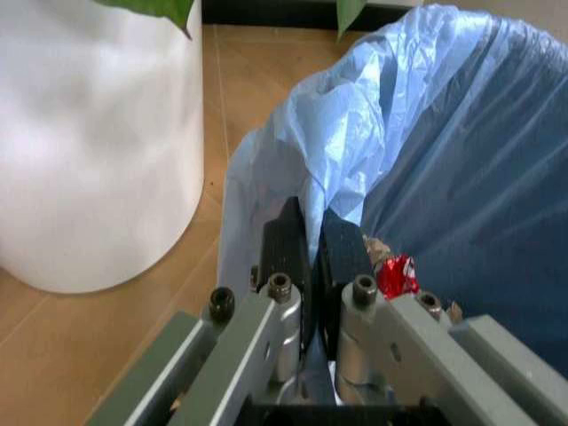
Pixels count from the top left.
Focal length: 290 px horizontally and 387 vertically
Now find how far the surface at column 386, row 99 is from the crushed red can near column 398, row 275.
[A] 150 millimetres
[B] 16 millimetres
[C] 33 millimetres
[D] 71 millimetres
A

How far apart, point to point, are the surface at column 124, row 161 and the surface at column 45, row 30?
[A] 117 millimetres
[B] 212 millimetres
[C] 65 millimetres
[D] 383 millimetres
A

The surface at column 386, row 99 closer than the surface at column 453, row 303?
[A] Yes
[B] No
A

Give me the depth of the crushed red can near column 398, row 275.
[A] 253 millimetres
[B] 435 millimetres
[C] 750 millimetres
A

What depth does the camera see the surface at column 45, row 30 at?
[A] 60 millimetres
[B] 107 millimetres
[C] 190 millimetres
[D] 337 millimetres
C

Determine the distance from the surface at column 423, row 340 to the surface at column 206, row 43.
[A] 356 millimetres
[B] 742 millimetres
B

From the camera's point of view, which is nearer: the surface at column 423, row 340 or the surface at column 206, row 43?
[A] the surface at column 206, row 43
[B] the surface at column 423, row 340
B

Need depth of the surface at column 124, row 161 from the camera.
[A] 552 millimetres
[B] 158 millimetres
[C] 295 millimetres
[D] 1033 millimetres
C

